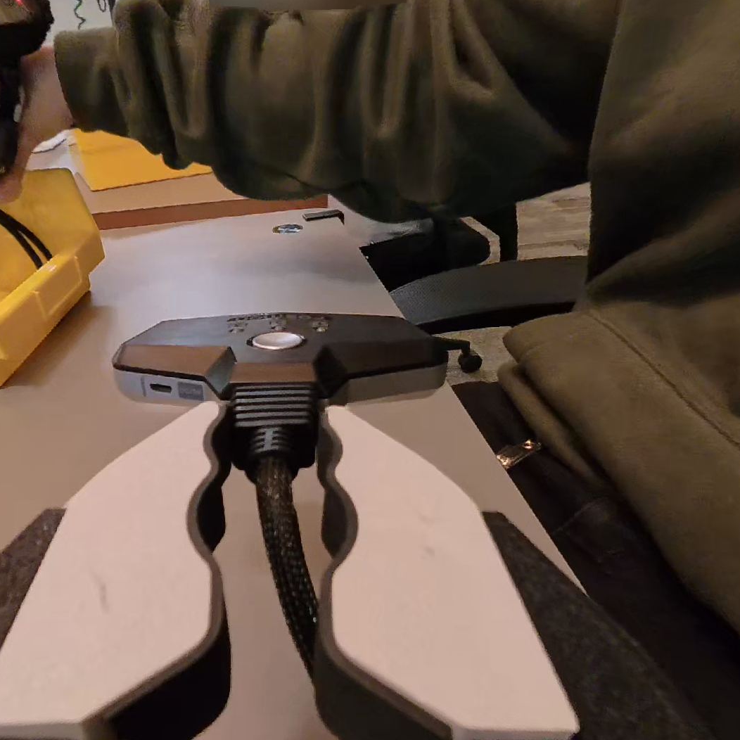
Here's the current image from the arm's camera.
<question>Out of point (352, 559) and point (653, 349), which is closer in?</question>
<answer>point (352, 559)</answer>
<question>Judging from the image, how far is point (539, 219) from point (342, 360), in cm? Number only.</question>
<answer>329.7</answer>
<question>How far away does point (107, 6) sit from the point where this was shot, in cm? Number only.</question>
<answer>331.0</answer>
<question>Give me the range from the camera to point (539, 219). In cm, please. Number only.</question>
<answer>327.2</answer>
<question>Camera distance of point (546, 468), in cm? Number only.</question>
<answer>33.2</answer>
